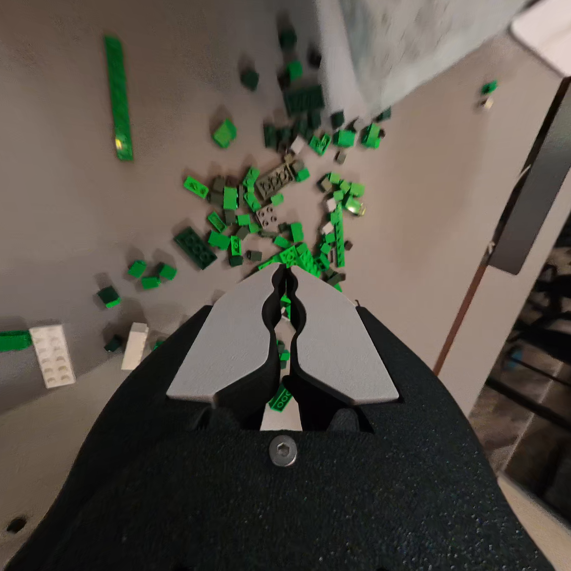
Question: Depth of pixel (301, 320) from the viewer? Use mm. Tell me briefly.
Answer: I'd estimate 91 millimeters.

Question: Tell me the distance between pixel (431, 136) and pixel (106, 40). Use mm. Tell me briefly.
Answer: It comes to 278 millimeters.

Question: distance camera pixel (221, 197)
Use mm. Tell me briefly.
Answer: It's about 181 millimeters away.

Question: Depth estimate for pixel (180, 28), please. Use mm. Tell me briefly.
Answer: Close to 151 millimeters.

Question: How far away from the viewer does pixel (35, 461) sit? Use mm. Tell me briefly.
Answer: 190 millimeters from the camera.

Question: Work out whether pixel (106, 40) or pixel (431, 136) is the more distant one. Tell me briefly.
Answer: The more distant is pixel (431, 136).

